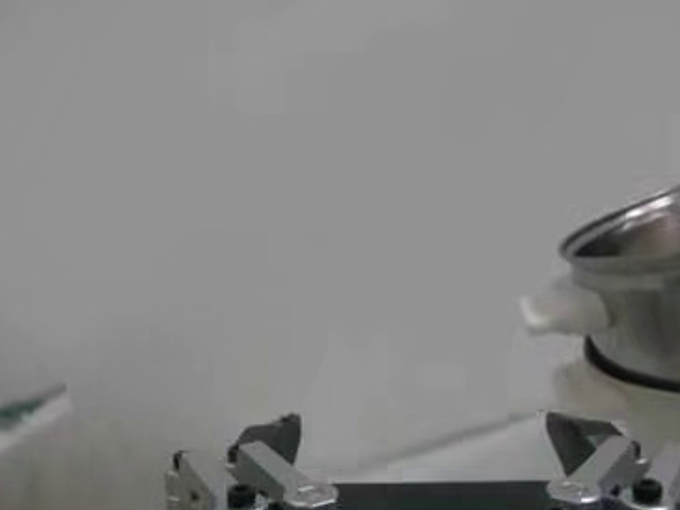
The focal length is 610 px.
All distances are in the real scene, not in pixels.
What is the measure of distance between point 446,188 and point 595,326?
0.35m

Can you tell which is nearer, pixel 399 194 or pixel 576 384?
pixel 576 384

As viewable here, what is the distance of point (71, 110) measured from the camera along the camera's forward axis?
73.1cm

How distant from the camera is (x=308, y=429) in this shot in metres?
0.73

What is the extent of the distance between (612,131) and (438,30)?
21.4cm

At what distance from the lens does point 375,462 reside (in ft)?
2.36

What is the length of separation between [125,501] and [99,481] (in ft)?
0.14

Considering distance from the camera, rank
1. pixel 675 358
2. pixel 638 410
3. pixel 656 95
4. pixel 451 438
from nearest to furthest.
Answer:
1. pixel 675 358
2. pixel 638 410
3. pixel 656 95
4. pixel 451 438

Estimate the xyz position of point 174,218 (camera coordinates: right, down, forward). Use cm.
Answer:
(-18.9, -4.1, 72.7)

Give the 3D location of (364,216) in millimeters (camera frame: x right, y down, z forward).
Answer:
(29, -42, 691)

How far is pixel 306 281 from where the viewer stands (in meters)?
0.71

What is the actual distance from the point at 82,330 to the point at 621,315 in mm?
640

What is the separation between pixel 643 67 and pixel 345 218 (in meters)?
0.36

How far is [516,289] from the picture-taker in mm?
673

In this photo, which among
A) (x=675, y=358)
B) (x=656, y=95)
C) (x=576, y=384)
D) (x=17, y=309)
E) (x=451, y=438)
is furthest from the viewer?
(x=17, y=309)

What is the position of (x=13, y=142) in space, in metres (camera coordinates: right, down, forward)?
(-0.376, -0.129, 0.747)

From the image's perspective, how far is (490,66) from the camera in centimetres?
64.8

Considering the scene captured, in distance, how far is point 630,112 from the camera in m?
0.63

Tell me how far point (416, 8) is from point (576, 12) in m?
0.17

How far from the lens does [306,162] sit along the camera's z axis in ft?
2.28

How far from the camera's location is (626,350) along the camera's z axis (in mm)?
332

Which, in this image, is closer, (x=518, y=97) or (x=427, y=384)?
(x=518, y=97)

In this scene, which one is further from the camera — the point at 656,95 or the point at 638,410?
the point at 656,95
